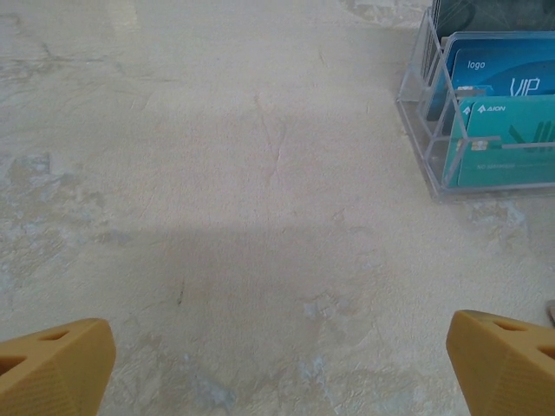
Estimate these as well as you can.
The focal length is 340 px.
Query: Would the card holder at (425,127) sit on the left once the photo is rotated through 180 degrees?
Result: yes
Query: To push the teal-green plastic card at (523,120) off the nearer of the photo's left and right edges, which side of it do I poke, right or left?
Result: left
